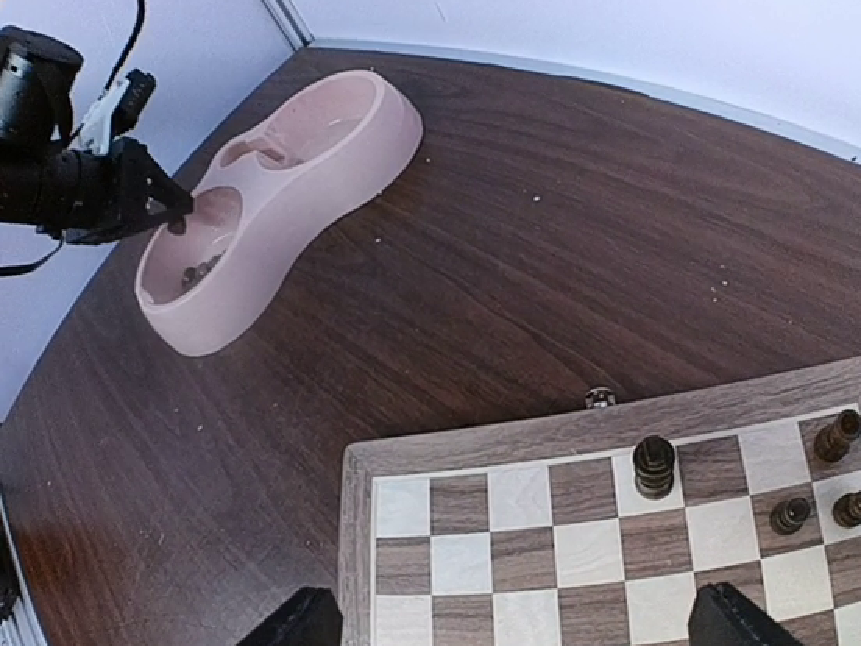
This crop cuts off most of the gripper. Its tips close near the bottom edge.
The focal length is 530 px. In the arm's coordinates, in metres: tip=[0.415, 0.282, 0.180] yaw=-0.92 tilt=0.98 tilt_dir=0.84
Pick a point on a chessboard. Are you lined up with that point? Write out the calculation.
Chessboard: at (515, 582)
Going straight down, the gripper lands at: (600, 620)
Gap right in the image ≈ -0.038 m
Gap up in the image ≈ 0.020 m
Image right, in the arm's axes = (cos(yaw), sin(yaw)) = (cos(-0.92), sin(-0.92)) = (0.606, -0.796)
Image up, in the arm's axes = (-sin(yaw), cos(yaw)) = (0.796, 0.606)
Move = gap right × image right + gap up × image up = -0.038 × (0.606, -0.796) + 0.020 × (0.796, 0.606) = (-0.007, 0.042) m
Target = tip + move = (0.415, 0.282) + (-0.007, 0.042) = (0.408, 0.324) m
Distance to move = √((-0.007)² + 0.042²) = 0.043 m
Lined up (within 0.02 m)? 0.043 ≥ 0.02, so no
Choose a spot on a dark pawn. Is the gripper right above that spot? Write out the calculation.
Dark pawn: at (853, 506)
Going straight down, the gripper lands at: (600, 620)
Gap right in the image ≈ 0.113 m
Gap up in the image ≈ 0.031 m
Image right, in the arm's axes = (cos(yaw), sin(yaw)) = (cos(-0.92), sin(-0.92)) = (0.606, -0.796)
Image up, in the arm's axes = (-sin(yaw), cos(yaw)) = (0.796, 0.606)
Move = gap right × image right + gap up × image up = 0.113 × (0.606, -0.796) + 0.031 × (0.796, 0.606) = (0.093, -0.071) m
Target = tip + move = (0.415, 0.282) + (0.093, -0.071) = (0.508, 0.211) m
Distance to move = √(0.093² + (-0.071)²) = 0.117 m
Lined up (within 0.02 m)? 0.117 ≥ 0.02, so no
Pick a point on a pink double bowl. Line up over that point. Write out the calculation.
Pink double bowl: at (240, 252)
Going straight down, the gripper lands at: (600, 620)
Gap right in the image ≈ -0.241 m
Gap up in the image ≈ 0.244 m
Image right, in the arm's axes = (cos(yaw), sin(yaw)) = (cos(-0.92), sin(-0.92)) = (0.606, -0.796)
Image up, in the arm's axes = (-sin(yaw), cos(yaw)) = (0.796, 0.606)
Move = gap right × image right + gap up × image up = -0.241 × (0.606, -0.796) + 0.244 × (0.796, 0.606) = (0.048, 0.340) m
Target = tip + move = (0.415, 0.282) + (0.048, 0.340) = (0.463, 0.622) m
Distance to move = √(0.048² + 0.340²) = 0.343 m
Lined up already (within 0.02 m)? 0.343 ≥ 0.02, so no
